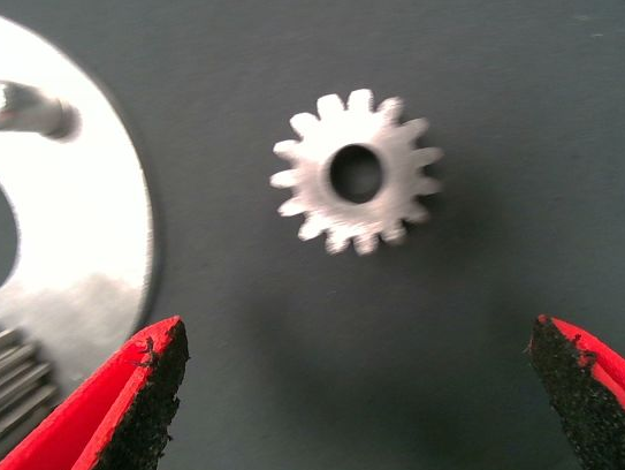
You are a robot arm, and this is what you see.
At which pixel can you see the disc, and how far away, in millimetres?
<89, 255>, 143 millimeters
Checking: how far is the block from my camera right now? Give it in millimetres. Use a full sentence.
I don't see any block in this image.
